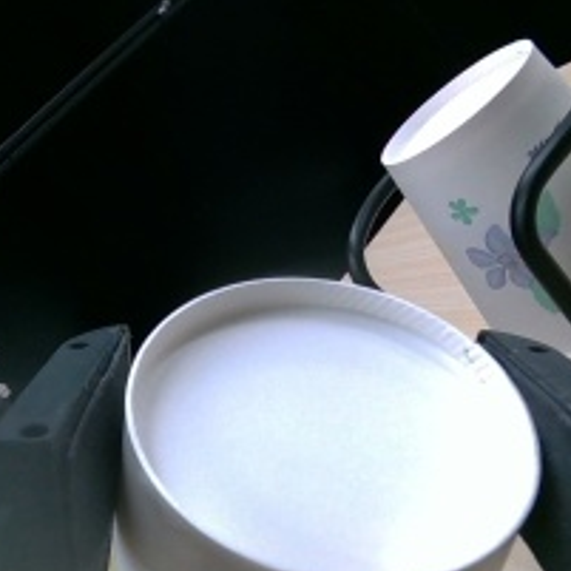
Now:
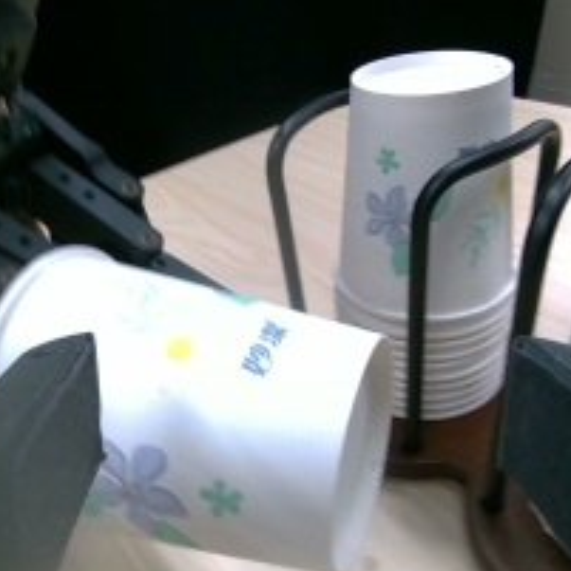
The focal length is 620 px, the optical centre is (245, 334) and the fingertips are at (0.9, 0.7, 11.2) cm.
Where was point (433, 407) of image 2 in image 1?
out of view
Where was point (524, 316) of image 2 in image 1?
out of view
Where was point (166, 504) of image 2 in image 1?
out of view
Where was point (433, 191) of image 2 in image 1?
[522, 213]
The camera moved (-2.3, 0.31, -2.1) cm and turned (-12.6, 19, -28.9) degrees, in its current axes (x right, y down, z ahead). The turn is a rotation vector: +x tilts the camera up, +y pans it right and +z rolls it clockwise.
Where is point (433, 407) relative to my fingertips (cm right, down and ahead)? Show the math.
Same point in image 1: out of view, so can't triangulate
Depth ≈ 25.1 cm
Right of the camera = (x − centre x) × depth / focal length = (433 − 245) × 25.1 / 620 = 7.6 cm
Down from the camera = (y − centre y) × depth / focal length = (407 − 334) × 25.1 / 620 = 3.0 cm
From the fingertips = (right, down, depth) − fingertips = (7.6, 3.0, 25.1) − (0.9, 0.7, 11.2) = (6.7, 2.3, 13.9) cm
Between the fingers? no
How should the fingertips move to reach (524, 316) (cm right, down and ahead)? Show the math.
Same point in image 1: out of view, so can't triangulate
Depth ≈ 17.0 cm
Right of the camera = (x − centre x) × depth / focal length = (524 − 245) × 17.0 / 620 = 7.7 cm
Down from the camera = (y − centre y) × depth / focal length = (316 − 334) × 17.0 / 620 = -0.5 cm
From the fingertips = (right, down, depth) − fingertips = (7.7, -0.5, 17.0) − (0.9, 0.7, 11.2) = (6.8, -1.2, 5.8) cm
Between the fingers? no
